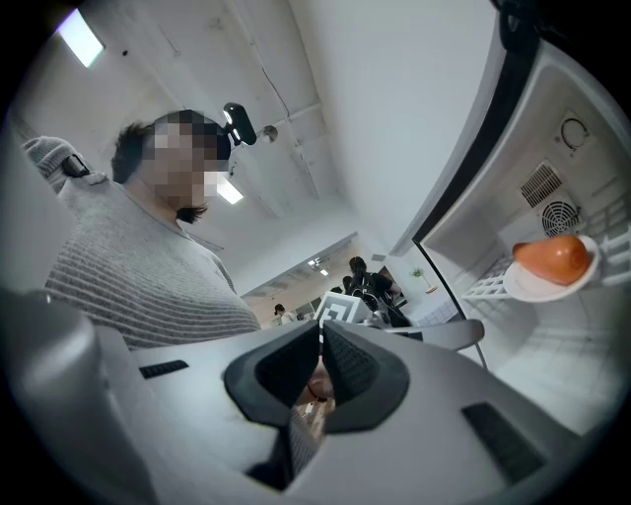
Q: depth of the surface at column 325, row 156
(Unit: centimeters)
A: The camera is 200.7 cm from the surface at column 325, row 156.
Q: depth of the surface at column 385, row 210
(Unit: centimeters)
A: The camera is 153.5 cm from the surface at column 385, row 210.
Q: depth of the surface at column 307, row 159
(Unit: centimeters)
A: The camera is 192.2 cm from the surface at column 307, row 159.
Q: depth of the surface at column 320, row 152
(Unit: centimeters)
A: The camera is 190.5 cm from the surface at column 320, row 152.
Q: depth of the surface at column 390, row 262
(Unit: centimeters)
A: The camera is 220.8 cm from the surface at column 390, row 262.
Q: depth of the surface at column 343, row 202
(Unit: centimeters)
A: The camera is 268.6 cm from the surface at column 343, row 202.
